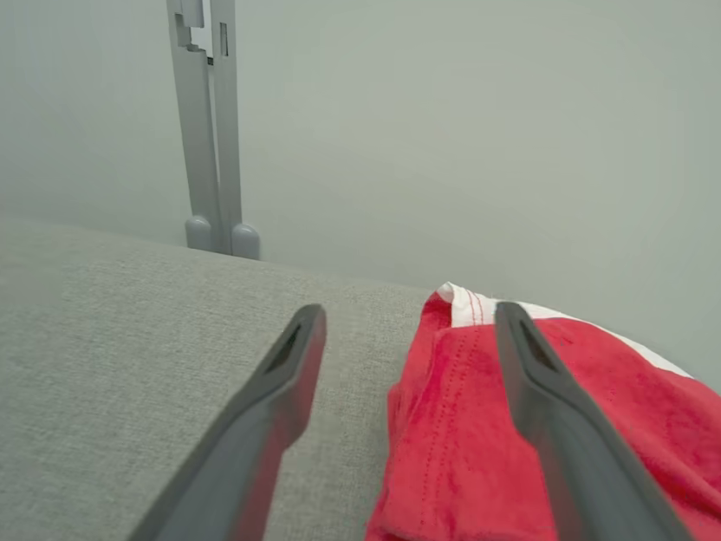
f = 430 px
Query: Depth of pixel 678,29 from the viewer in centimetres? Leave out the unit.
Result: 44.1
Query: Please tell me the depth of pixel 691,499 as seen from the camera. Answer in centimetres. Leave out the unit.
Result: 15.3
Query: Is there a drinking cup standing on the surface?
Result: No, there is no cup.
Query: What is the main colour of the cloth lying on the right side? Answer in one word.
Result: Red
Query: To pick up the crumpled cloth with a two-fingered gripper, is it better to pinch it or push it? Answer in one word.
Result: Pinch
Query: What's the as-the-crow-flies distance from pixel 436,153 to the red folds at pixel 497,475 in centimetres? Leave out the unit.
Result: 47.6
Query: Camera distance of the red folds at pixel 497,475 in centimetres? Leave out the unit.
Result: 14.4
